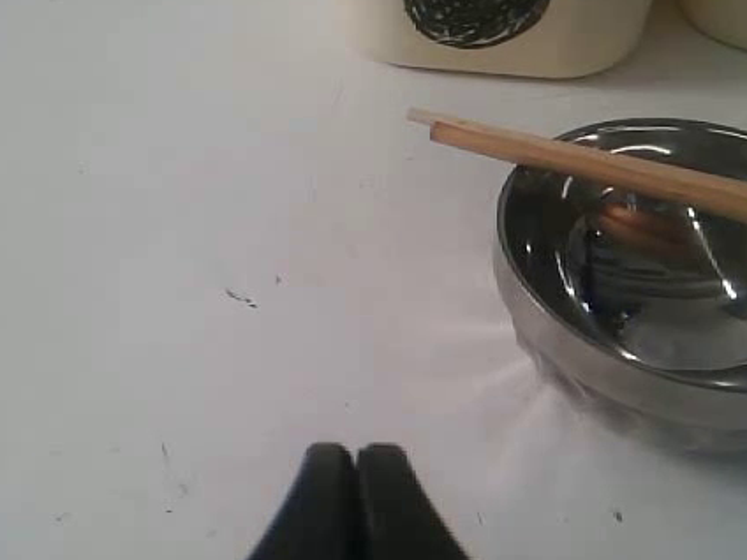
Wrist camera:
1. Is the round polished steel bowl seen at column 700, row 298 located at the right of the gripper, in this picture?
Yes
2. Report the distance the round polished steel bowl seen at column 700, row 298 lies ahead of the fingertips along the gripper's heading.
Roughly 0.153 meters ahead of the tips.
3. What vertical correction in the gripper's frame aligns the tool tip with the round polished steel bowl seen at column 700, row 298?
Move the gripper 0.031 meters down.
